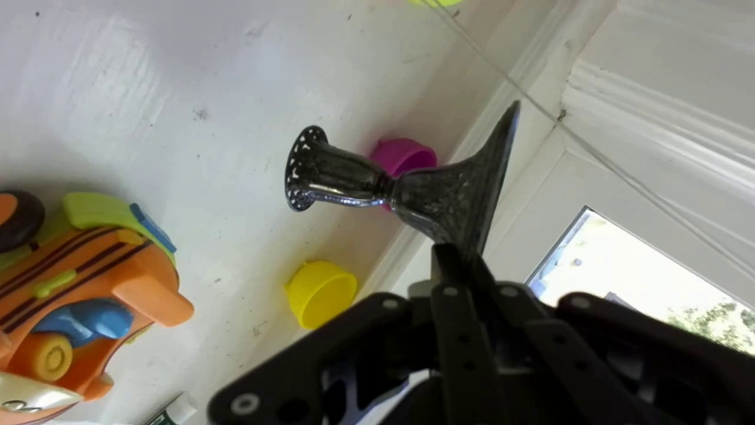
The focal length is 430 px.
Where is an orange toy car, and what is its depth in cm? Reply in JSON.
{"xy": [87, 267], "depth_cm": 18.3}
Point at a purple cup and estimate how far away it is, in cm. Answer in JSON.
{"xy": [402, 155], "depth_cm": 32.6}
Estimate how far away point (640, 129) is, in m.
0.320
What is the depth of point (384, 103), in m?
0.326
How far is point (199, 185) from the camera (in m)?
0.257
